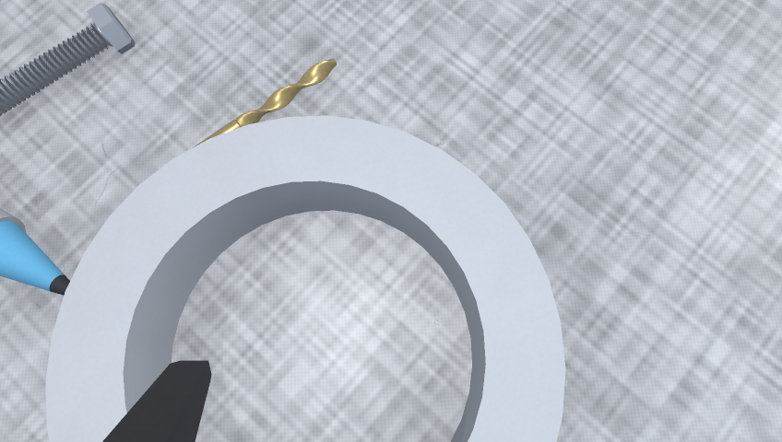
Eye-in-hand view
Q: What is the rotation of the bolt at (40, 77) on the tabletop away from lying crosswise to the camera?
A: Roughly 37°.
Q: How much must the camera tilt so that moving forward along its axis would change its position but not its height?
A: Roughly 75°.
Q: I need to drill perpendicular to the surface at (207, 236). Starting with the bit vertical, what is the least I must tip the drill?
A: Roughly 90°.
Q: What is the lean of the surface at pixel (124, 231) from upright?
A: Roughly 90°.
